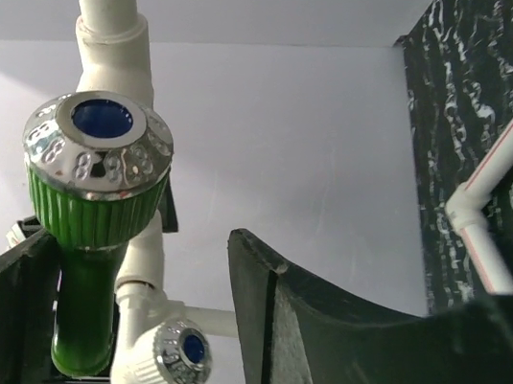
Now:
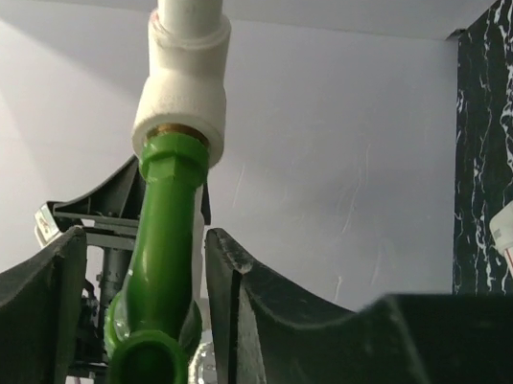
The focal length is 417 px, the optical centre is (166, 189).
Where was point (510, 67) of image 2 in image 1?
[447, 63]
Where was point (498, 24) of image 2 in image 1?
[432, 27]
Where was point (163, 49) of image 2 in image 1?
[88, 46]
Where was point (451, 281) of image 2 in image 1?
[423, 269]
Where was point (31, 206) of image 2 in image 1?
[11, 236]
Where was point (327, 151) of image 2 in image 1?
[294, 158]
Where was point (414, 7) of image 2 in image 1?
[358, 17]
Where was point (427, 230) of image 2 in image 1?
[396, 224]
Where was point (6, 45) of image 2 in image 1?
out of view
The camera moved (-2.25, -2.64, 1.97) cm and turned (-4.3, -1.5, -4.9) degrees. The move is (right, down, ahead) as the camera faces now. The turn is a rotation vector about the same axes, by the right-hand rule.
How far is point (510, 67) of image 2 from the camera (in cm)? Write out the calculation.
Match in image 1: (447, 63)
Lens distortion: too large to triangulate
Depth ≈ 54.2 cm
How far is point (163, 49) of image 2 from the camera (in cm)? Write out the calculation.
Match in image 1: (88, 46)
Lens distortion: small
With the camera's turn undone = (88, 46) rotated by (4.3, 1.5, 4.9) degrees = (111, 5)
Disparity in x = 111 - 163 = -52 px
Pixels from centre = 111 - 166 = -55 px
Depth = (focal length * move right - pixels from centre * move ahead) / disparity = (417 * (-2.25) - (-55) * 1.97) / (-52) = (-938.25 - (-108.35)) / (-52) = -829.9 / (-52) = 16.0 cm
